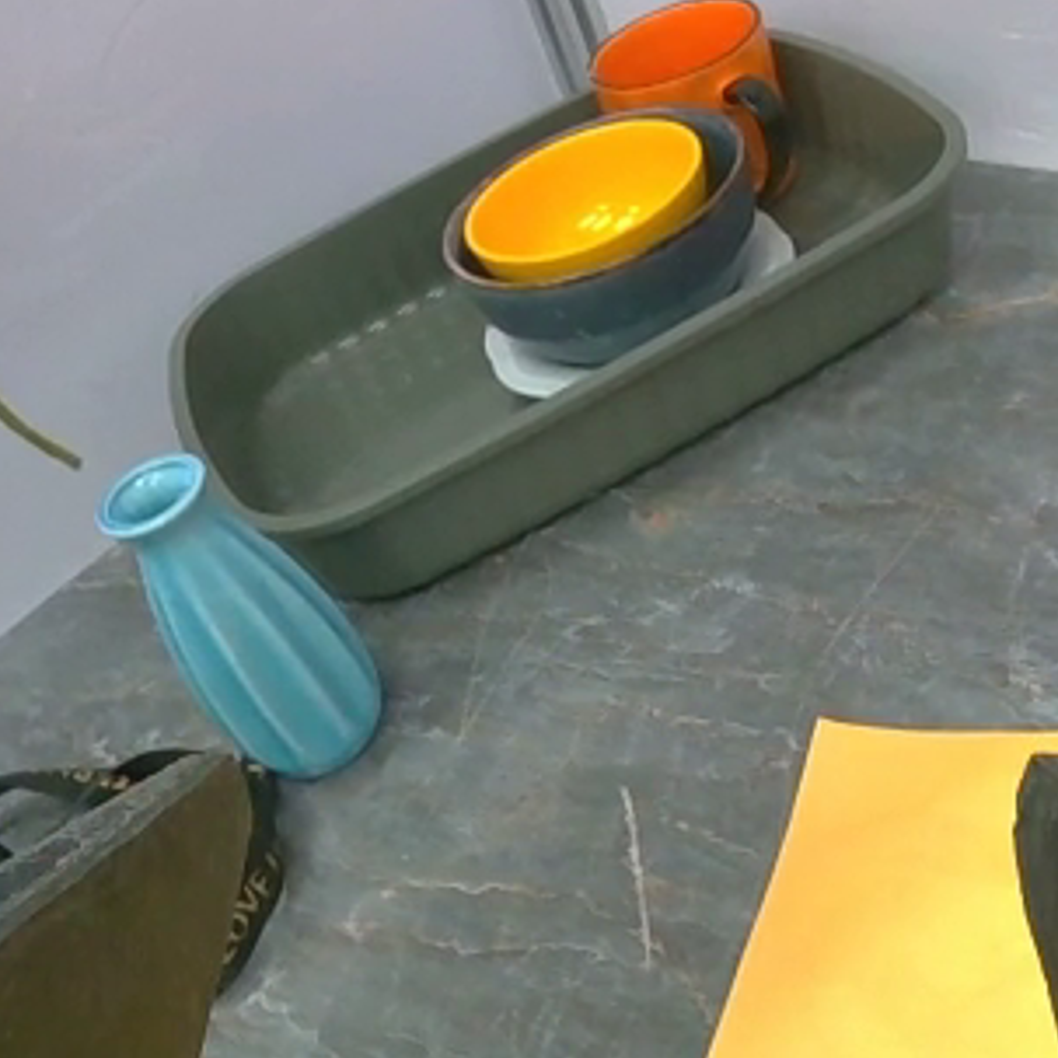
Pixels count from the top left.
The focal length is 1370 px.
> I'd like the distance from the camera to the dark tray.
a) 114.0 centimetres
b) 69.8 centimetres
b
> will need to grip the vase, how wide is it
a) 2.5 centimetres
b) 5.1 centimetres
c) 1.2 centimetres
b
> Distance from camera: which is greater, the cup or the vase?
a) the cup
b) the vase
a
> wondering how long the vase is
a) 12.4 centimetres
b) 20.5 centimetres
a
